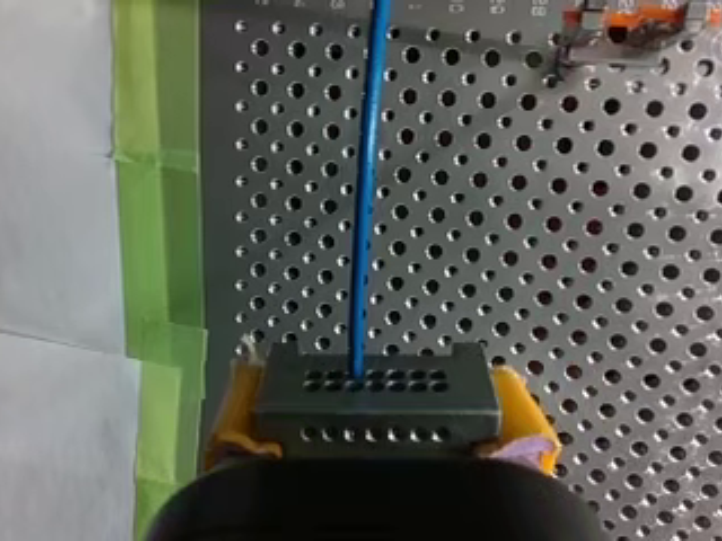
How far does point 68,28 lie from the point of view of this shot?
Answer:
Roughly 0.381m from the viewpoint.
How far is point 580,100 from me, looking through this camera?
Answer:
Approximately 0.339m.
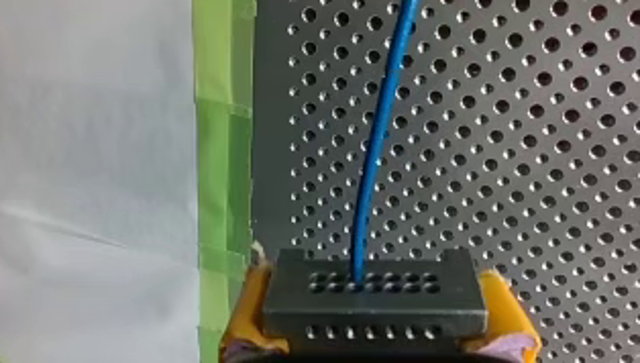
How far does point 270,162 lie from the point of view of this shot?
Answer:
Roughly 0.432m from the viewpoint.
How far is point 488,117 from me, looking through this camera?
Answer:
Approximately 0.369m.
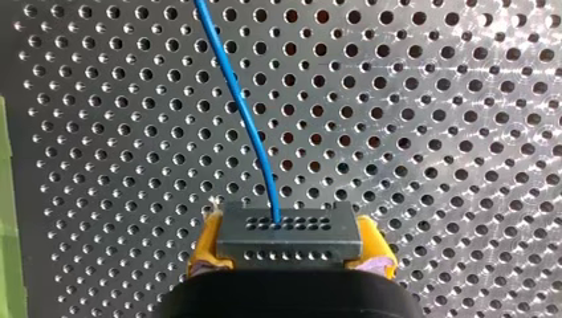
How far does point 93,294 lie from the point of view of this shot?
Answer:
Roughly 0.342m from the viewpoint.
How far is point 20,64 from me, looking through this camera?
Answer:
Approximately 0.289m.
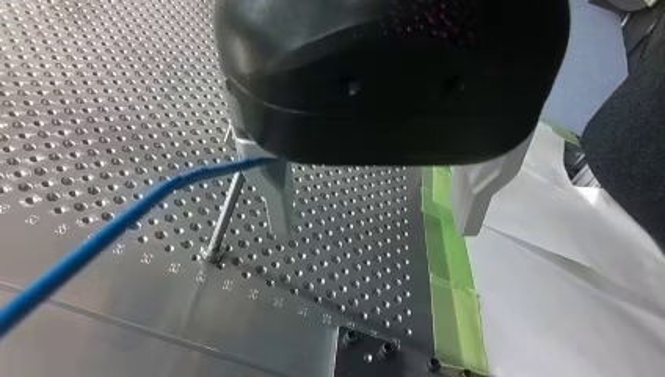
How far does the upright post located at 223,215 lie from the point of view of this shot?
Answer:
Roughly 0.342m from the viewpoint.
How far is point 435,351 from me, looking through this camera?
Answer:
Approximately 0.389m.
